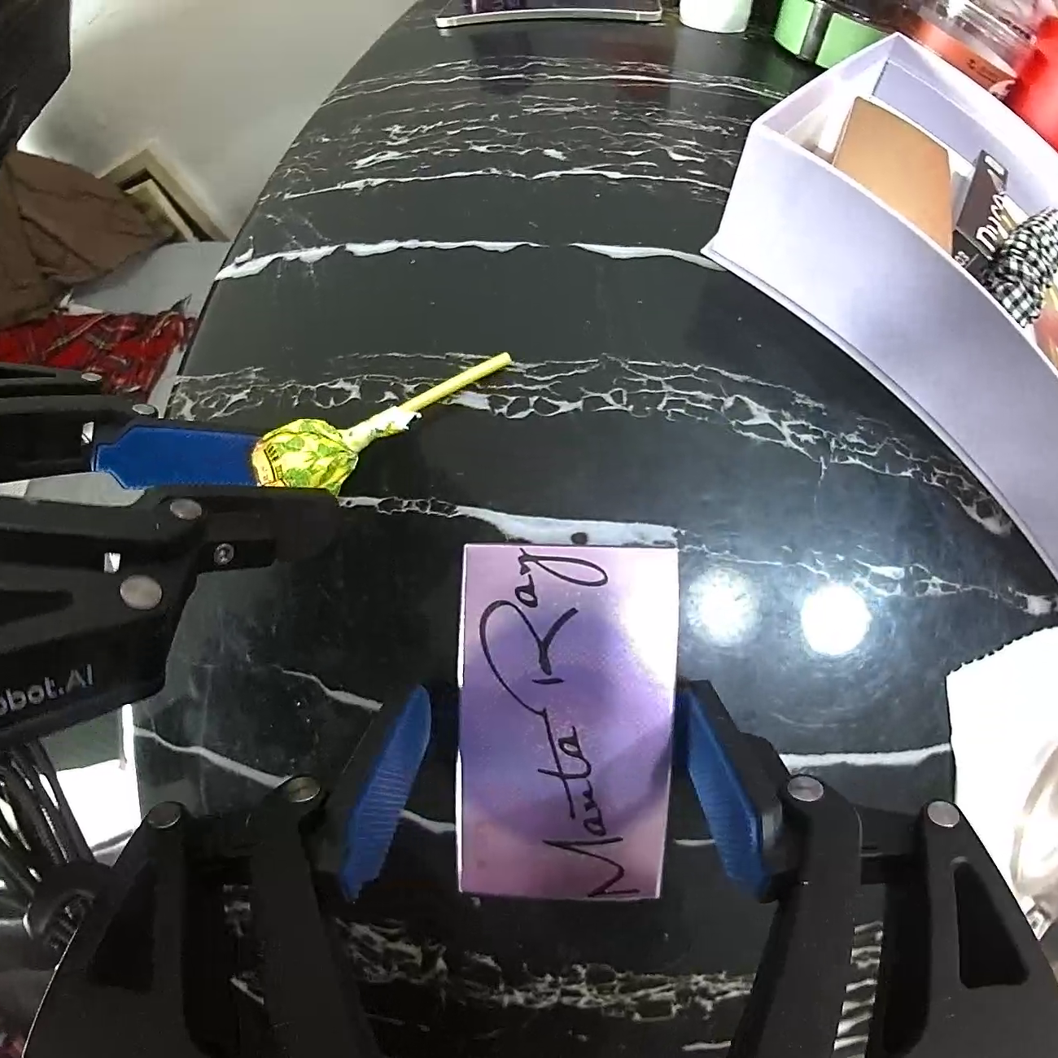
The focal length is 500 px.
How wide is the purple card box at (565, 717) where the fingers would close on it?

0.048 m

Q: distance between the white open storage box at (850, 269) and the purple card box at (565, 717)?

0.138 m

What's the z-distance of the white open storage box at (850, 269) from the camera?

0.103 m

